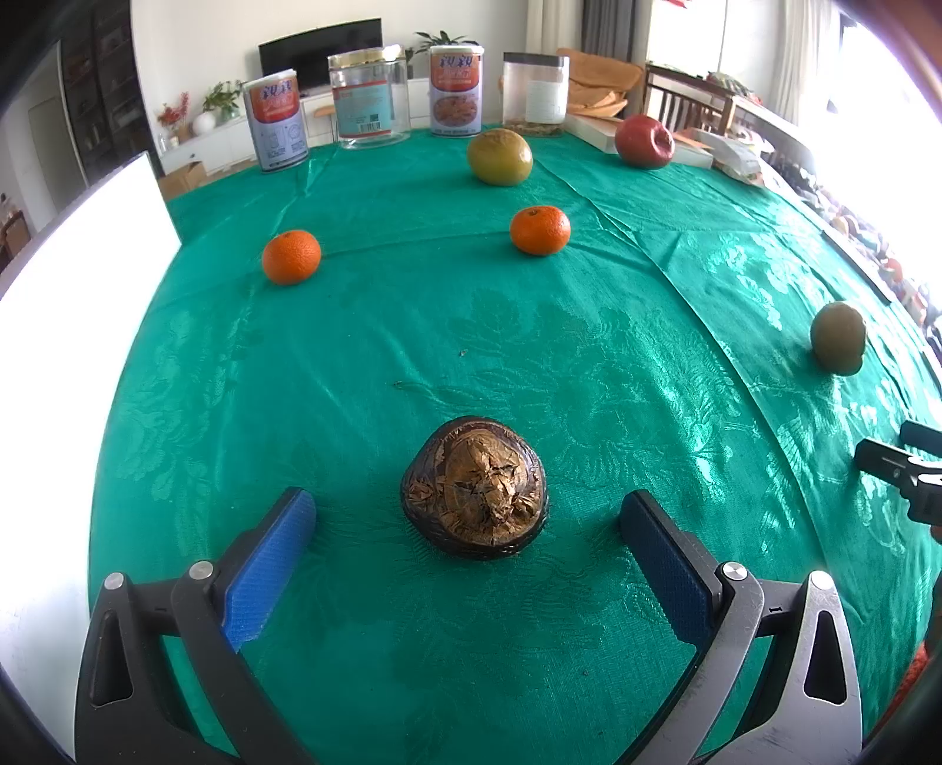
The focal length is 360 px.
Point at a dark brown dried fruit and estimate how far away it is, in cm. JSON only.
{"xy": [472, 489], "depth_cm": 9.1}
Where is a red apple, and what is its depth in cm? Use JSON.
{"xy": [642, 142], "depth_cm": 28.7}
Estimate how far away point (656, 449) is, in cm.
12.4
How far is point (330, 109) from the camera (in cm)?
172.8
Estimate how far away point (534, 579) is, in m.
0.099
